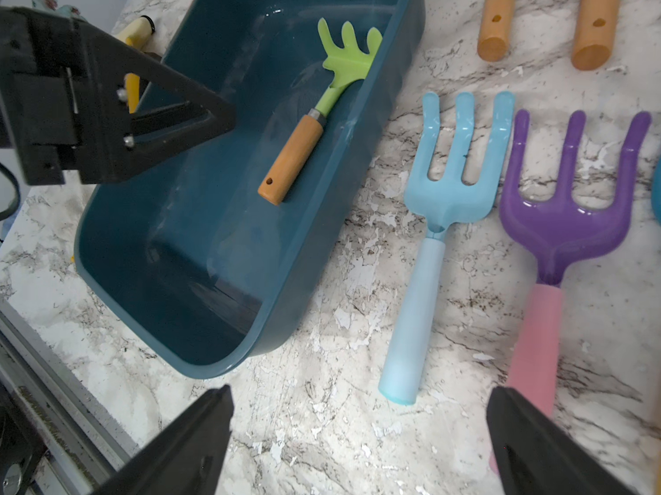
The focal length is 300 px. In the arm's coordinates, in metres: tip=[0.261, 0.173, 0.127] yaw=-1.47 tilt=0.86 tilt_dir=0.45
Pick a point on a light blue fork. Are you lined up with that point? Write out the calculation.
Light blue fork: at (421, 274)
Where the gripper would land, going straight down: (412, 379)
Error right in the picture ≈ 0.009 m
Error up in the picture ≈ 0.061 m
Picture right, in the arm's axes = (cos(yaw), sin(yaw)) = (cos(-1.47), sin(-1.47)) = (0.101, -0.995)
Picture up, in the arm's axes = (-sin(yaw), cos(yaw)) = (0.995, 0.101)
Move = error right * picture right + error up * picture up = 0.009 * (0.101, -0.995) + 0.061 * (0.995, 0.101) = (0.062, -0.003) m
New position = tip + move = (0.261, 0.173) + (0.062, -0.003) = (0.323, 0.170) m
Distance to move = sqrt(0.062^2 + (-0.003)^2) = 0.062 m
Lined up (within 0.02 m)? 0.062 >= 0.02, so no
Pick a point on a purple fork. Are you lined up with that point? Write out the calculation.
Purple fork: at (563, 224)
Where the gripper would land, going straight down: (412, 379)
Error right in the picture ≈ 0.097 m
Error up in the picture ≈ 0.086 m
Picture right, in the arm's axes = (cos(yaw), sin(yaw)) = (cos(-1.47), sin(-1.47)) = (0.101, -0.995)
Picture up, in the arm's axes = (-sin(yaw), cos(yaw)) = (0.995, 0.101)
Move = error right * picture right + error up * picture up = 0.097 * (0.101, -0.995) + 0.086 * (0.995, 0.101) = (0.095, -0.088) m
New position = tip + move = (0.261, 0.173) + (0.095, -0.088) = (0.356, 0.085) m
Distance to move = sqrt(0.095^2 + (-0.088)^2) = 0.129 m
Lined up (within 0.02 m)? 0.129 >= 0.02, so no
